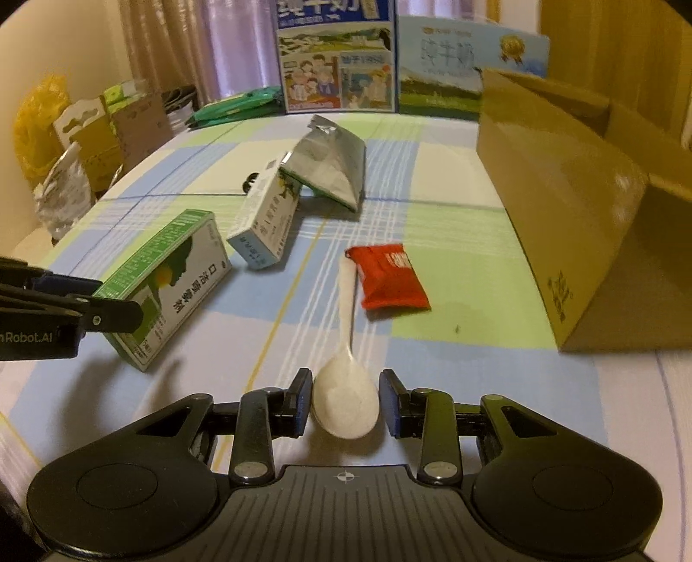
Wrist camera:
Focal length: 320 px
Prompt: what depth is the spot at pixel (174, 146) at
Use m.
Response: 0.524 m

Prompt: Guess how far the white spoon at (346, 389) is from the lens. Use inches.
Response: 5.5 in

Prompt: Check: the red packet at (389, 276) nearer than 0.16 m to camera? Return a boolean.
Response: False

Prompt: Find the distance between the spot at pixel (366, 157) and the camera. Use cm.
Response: 39.7 cm

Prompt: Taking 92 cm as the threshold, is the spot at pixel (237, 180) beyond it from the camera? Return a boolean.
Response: False

